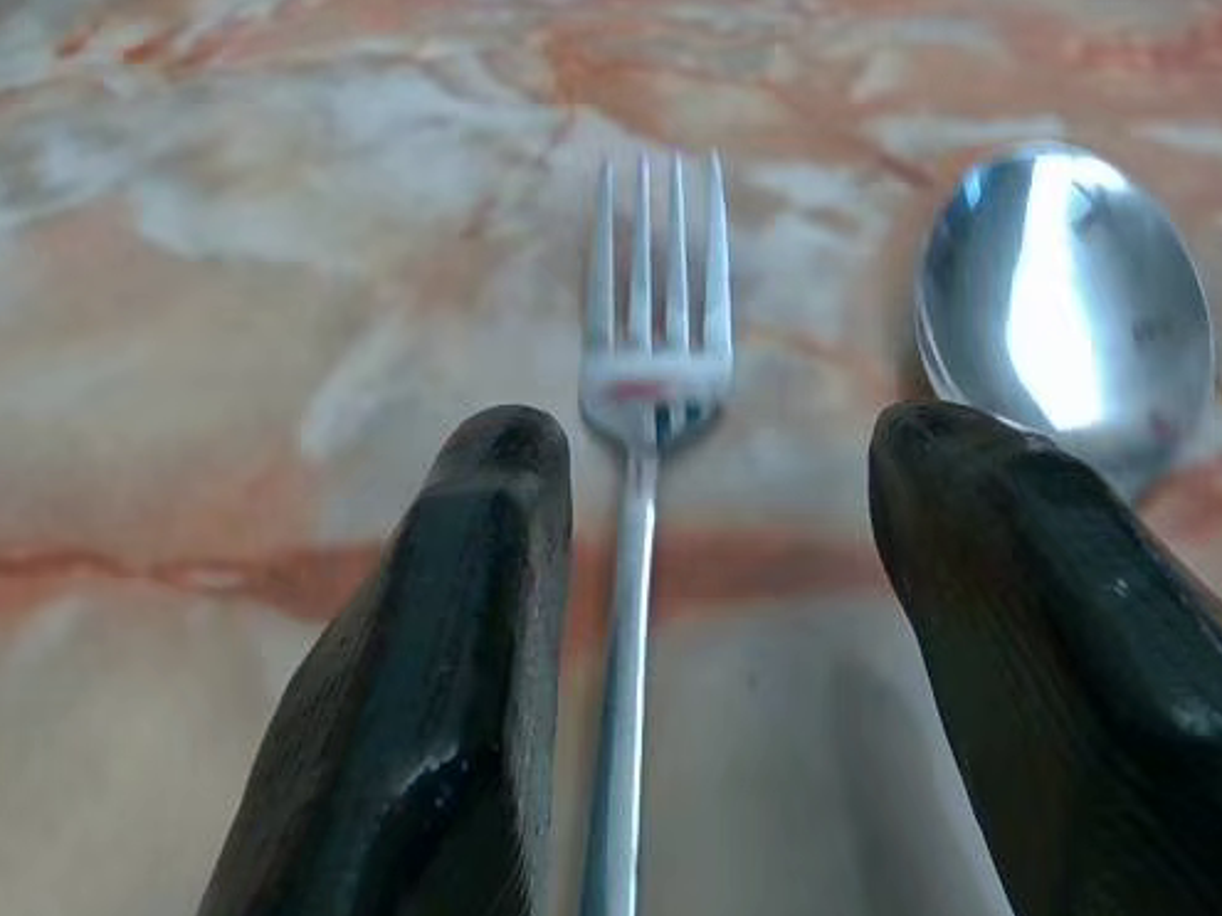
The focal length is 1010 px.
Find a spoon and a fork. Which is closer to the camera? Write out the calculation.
Spoon: at (1060, 307), depth ≈ 12.4 cm
Fork: at (655, 381), depth ≈ 14.4 cm
Depths: 12.4 < 14.4
Closer: spoon
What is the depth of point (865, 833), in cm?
10.0
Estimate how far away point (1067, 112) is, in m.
0.185
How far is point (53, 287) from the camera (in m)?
0.178
